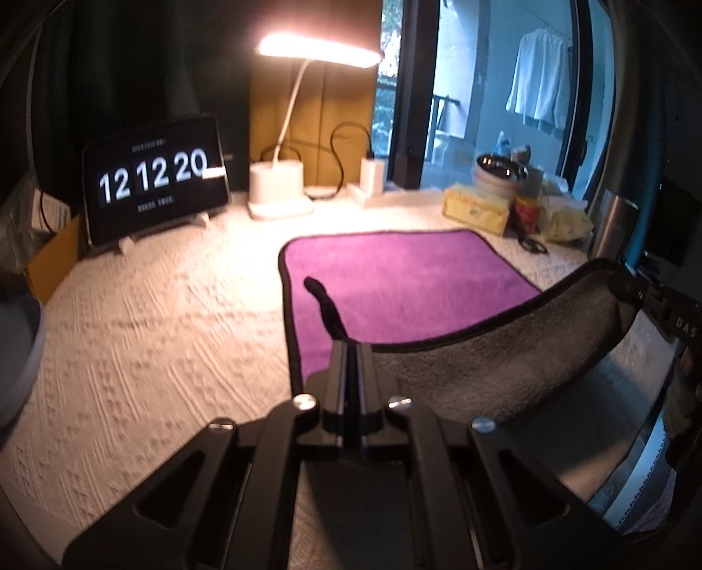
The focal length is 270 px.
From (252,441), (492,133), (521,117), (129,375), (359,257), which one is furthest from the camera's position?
(492,133)

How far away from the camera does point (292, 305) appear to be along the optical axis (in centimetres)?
24.1

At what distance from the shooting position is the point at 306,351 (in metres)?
0.201

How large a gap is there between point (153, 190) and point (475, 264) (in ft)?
1.588

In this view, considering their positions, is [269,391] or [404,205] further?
[404,205]

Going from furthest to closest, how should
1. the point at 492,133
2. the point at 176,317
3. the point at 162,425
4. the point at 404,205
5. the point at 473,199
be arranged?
the point at 492,133, the point at 404,205, the point at 473,199, the point at 176,317, the point at 162,425

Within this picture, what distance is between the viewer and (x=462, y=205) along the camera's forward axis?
425 mm

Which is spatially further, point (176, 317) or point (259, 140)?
point (259, 140)

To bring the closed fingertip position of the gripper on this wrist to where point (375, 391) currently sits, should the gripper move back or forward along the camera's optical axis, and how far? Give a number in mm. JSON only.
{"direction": "back", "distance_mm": 49}

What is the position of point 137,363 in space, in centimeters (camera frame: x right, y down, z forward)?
(-17.7, 6.8, 16.7)

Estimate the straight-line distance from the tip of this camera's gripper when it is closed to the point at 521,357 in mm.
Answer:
114

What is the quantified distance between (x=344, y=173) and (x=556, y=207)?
0.435 metres

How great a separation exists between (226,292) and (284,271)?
0.068 m

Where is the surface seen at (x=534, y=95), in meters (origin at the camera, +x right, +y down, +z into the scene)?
(1.280, -1.291, 1.160)

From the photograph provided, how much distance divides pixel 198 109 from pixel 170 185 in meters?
0.146

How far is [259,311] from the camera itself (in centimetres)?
23.6

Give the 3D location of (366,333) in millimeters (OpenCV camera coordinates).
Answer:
(15, 42, 221)

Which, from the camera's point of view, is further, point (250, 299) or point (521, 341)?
point (250, 299)

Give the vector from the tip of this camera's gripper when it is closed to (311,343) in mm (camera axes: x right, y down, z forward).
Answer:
(-29, 14, 78)

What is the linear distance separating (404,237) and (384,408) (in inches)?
12.49

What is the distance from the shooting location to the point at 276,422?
0.222 feet

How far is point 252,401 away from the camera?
0.164m

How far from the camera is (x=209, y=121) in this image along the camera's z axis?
0.352 metres

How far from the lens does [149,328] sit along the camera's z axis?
0.198 meters

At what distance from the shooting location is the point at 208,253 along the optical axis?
30.7 cm

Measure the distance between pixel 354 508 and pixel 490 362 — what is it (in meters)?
0.120

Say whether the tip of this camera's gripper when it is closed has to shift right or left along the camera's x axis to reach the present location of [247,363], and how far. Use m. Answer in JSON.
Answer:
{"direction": "left", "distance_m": 0.077}
